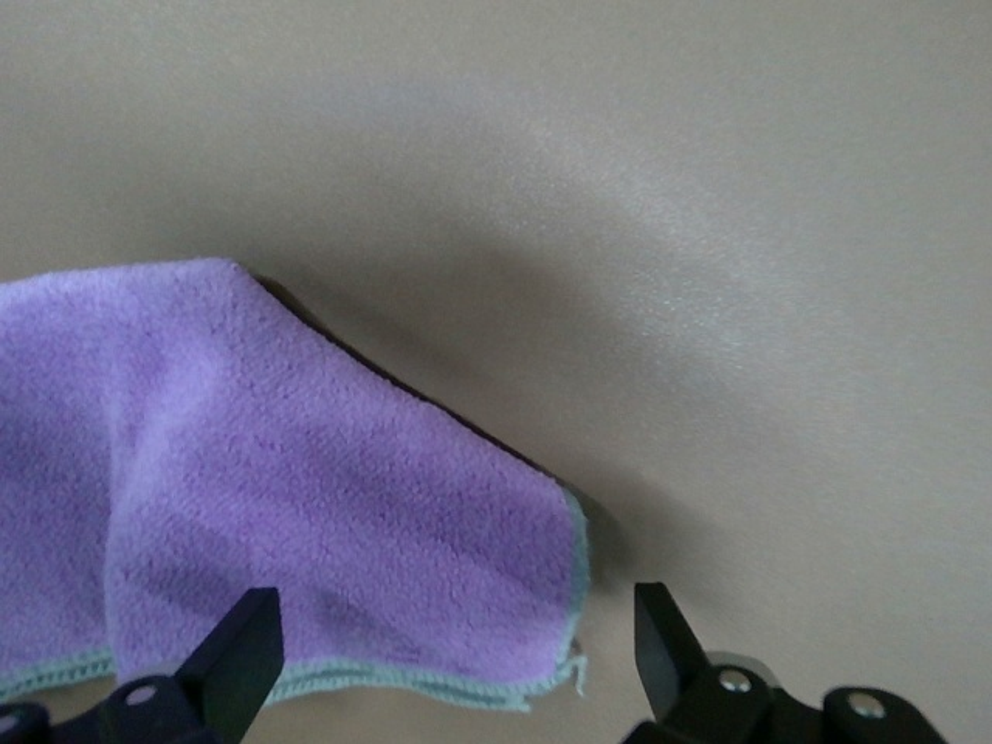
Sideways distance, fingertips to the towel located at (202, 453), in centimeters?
Left by 6.7 centimeters

